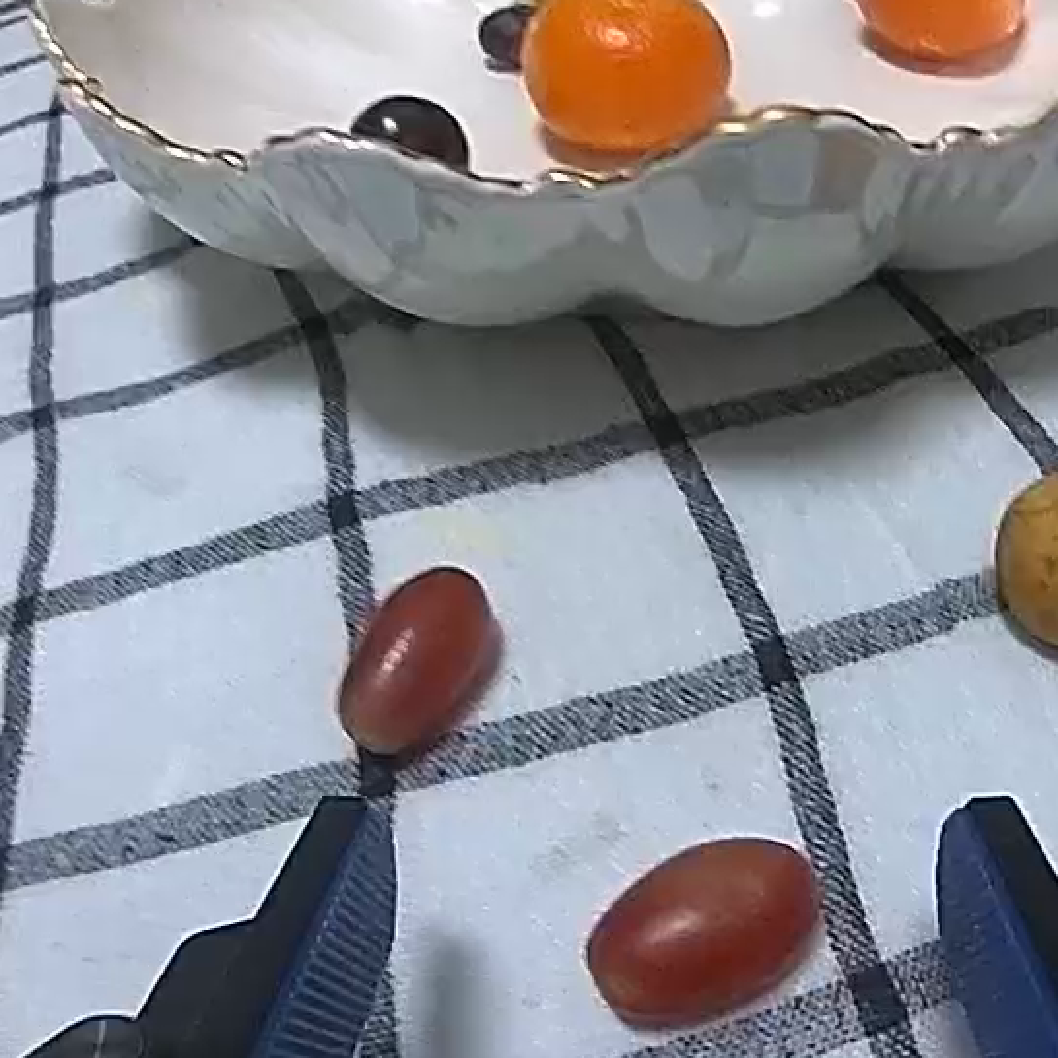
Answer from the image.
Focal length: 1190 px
Looking through the camera, the tomato at 699,926 is about 134 mm away.
The overall length of the tomato at 699,926 works out to 30 mm.
